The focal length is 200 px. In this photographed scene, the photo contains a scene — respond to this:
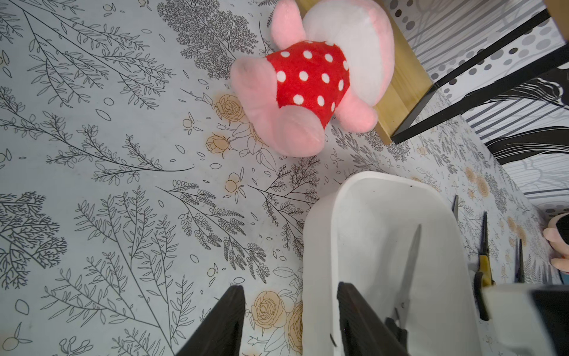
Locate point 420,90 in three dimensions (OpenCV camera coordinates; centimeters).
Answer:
(22.6, -14.2, 34.2)

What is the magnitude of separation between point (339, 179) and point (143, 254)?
0.191 m

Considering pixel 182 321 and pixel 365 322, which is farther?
pixel 182 321

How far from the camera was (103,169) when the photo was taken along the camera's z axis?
14.0 cm

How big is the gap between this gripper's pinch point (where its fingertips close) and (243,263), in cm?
8.2

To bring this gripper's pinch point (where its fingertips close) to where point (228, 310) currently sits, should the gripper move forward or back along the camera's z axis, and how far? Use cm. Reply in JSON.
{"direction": "back", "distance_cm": 2.1}

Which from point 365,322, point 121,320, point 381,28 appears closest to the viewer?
point 365,322

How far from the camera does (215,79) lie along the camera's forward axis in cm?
19.2

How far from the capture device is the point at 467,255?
0.312m

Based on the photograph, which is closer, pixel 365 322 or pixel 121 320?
pixel 365 322

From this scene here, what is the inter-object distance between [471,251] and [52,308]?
1.564 ft

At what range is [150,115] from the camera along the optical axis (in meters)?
0.160

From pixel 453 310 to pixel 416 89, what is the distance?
0.302 metres

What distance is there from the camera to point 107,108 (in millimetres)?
149

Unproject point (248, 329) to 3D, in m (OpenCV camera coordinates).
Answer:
(-0.031, 0.110, 0.157)

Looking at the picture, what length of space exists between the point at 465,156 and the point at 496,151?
0.150 metres

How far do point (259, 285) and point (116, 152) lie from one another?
0.477 ft

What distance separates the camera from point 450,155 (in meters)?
0.361

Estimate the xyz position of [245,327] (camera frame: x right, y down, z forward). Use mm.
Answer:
(-33, 108, 157)

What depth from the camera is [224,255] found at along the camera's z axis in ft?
0.530

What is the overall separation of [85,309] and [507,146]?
2.286 ft

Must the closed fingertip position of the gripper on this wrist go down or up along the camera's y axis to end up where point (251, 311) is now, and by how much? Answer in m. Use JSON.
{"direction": "down", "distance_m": 0.049}

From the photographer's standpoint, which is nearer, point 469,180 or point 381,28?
point 381,28

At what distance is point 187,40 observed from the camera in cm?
18.8

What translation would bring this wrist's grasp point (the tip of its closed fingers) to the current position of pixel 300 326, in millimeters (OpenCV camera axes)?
(11, 69, 80)

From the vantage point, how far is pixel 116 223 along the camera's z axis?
0.137 meters

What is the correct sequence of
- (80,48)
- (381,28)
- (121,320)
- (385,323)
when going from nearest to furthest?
(121,320) < (80,48) < (381,28) < (385,323)
